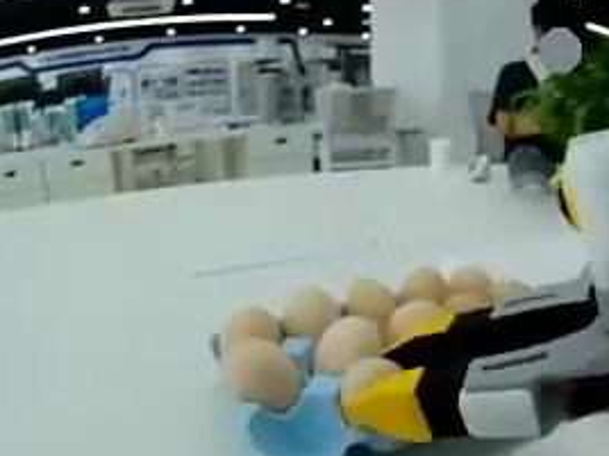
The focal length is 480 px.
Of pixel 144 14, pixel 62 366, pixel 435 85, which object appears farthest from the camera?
pixel 144 14

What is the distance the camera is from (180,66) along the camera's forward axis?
5.892 meters

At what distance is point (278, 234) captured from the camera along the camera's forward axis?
2.245 feet

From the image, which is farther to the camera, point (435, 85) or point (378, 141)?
point (435, 85)

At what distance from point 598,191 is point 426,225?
58.8 cm

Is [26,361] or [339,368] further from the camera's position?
[26,361]

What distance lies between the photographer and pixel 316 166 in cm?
299.2

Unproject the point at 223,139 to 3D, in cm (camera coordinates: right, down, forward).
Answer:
(-49.9, -55.6, 295.0)

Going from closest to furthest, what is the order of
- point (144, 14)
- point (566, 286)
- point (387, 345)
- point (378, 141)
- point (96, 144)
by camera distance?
point (566, 286), point (387, 345), point (96, 144), point (378, 141), point (144, 14)

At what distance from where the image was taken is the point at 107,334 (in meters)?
0.391

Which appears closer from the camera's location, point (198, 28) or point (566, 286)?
point (566, 286)

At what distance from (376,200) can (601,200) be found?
0.764 m

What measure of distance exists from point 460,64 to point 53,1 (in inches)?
200.36

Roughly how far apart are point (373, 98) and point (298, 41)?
11.389 ft

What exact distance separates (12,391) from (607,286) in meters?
0.370

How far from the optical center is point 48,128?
5106mm

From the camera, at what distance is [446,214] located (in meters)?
0.788

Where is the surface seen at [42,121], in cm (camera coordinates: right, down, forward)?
(-311.3, -133.6, 507.0)

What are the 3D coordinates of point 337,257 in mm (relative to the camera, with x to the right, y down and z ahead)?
(40, 35, 581)

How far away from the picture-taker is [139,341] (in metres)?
0.379

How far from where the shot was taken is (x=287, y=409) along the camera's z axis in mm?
247

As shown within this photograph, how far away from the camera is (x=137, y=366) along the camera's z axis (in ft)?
1.115

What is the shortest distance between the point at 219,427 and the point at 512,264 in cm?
41.3
